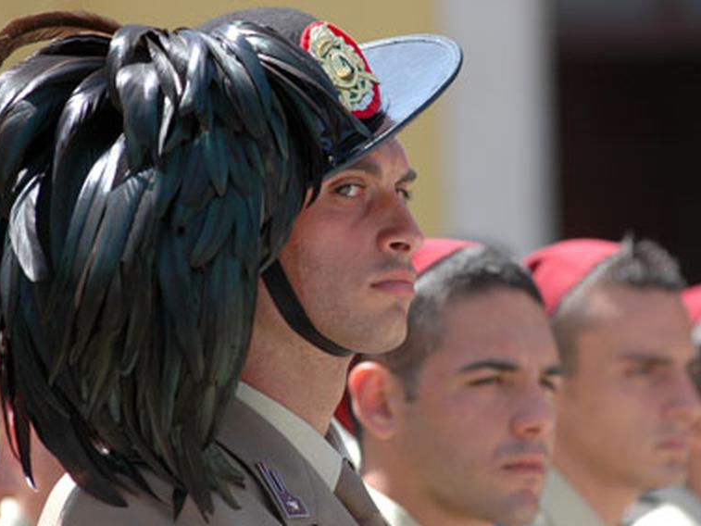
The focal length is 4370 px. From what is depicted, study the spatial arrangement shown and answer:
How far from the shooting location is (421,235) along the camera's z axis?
6.29 meters

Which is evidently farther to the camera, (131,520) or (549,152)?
(549,152)

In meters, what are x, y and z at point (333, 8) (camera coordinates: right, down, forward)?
(-0.06, -0.89, 15.39)

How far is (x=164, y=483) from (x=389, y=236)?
750mm

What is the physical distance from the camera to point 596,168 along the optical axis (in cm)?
2009

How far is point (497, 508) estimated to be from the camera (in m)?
8.68

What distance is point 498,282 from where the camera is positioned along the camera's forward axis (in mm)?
9320

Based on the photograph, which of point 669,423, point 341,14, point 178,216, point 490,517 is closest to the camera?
point 178,216

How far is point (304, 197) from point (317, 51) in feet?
1.20

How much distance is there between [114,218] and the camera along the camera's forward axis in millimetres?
5406

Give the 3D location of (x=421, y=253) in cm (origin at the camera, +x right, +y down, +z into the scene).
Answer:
(15, -2, 945)

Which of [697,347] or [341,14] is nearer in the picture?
[697,347]

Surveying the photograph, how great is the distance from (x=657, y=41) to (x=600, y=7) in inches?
20.3

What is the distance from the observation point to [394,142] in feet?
20.8

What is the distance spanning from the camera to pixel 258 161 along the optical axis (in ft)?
18.1

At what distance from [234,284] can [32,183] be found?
0.34 m

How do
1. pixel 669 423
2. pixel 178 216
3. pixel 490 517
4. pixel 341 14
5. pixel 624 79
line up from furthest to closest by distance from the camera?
1. pixel 624 79
2. pixel 341 14
3. pixel 669 423
4. pixel 490 517
5. pixel 178 216

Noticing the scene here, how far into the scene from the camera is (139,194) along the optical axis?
17.8 ft

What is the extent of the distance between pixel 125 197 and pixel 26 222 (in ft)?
0.64

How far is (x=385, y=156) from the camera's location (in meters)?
6.31

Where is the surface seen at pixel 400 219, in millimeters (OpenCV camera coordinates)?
(71, -61, 6230)

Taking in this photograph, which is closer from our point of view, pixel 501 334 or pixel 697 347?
pixel 501 334

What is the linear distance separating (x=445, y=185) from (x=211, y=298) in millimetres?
11178
